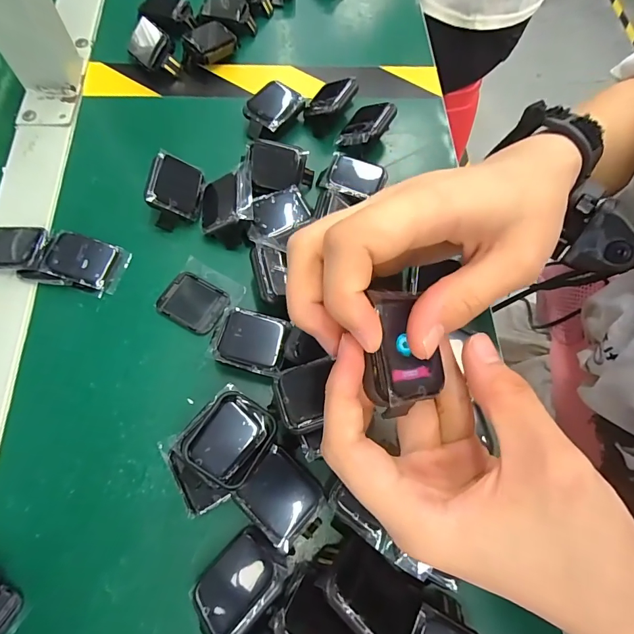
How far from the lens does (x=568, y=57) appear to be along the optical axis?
1.50m

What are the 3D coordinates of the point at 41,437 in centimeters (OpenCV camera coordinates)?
(-15.5, 6.8, 22.1)

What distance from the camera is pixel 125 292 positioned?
0.843 ft

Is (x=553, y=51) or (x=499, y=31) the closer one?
(x=499, y=31)

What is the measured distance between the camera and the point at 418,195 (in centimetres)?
14.1

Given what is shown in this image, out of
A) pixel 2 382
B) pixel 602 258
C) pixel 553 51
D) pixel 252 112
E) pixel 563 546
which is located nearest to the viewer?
pixel 563 546

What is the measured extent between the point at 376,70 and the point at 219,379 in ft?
0.99

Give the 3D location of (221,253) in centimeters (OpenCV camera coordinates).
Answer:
(-6.7, -4.4, 27.4)

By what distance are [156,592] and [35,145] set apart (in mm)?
311

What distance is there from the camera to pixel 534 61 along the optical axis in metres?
1.49

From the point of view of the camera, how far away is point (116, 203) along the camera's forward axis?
0.28 m

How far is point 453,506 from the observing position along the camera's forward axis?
132mm

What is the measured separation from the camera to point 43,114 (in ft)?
1.00

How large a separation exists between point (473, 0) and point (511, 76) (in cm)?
104.9

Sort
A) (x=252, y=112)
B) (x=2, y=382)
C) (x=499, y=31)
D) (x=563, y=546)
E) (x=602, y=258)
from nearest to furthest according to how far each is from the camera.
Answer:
(x=563, y=546)
(x=602, y=258)
(x=2, y=382)
(x=252, y=112)
(x=499, y=31)

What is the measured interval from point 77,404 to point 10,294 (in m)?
0.09

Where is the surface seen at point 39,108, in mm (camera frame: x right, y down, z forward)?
(-215, -161, 305)

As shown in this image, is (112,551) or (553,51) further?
(553,51)

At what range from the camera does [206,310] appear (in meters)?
0.26

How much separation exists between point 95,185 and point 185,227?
0.249 feet

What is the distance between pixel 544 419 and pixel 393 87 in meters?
0.32

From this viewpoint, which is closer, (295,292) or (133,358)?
(295,292)

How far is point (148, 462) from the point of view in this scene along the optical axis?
22.0 cm
